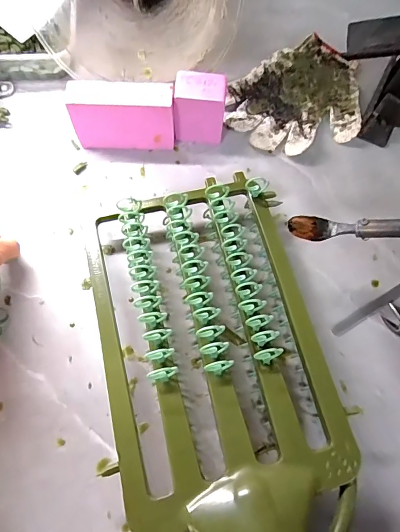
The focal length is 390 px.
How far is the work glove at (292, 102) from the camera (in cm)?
47.9
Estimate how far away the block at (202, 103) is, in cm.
43.3
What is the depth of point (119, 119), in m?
0.406
